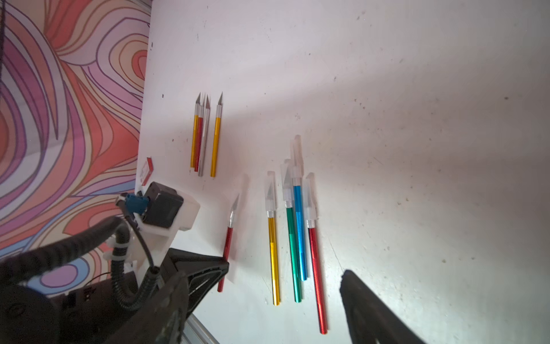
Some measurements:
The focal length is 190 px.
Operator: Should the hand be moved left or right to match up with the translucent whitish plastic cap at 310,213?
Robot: right
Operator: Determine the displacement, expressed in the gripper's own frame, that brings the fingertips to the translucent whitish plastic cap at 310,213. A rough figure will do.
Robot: 45 millimeters right, 39 millimeters down, 101 millimeters forward
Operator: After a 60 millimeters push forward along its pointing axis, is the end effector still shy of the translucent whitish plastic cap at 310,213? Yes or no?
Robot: yes
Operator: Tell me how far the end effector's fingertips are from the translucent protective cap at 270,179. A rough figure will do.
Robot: 160 millimeters
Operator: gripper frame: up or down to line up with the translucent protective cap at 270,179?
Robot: down
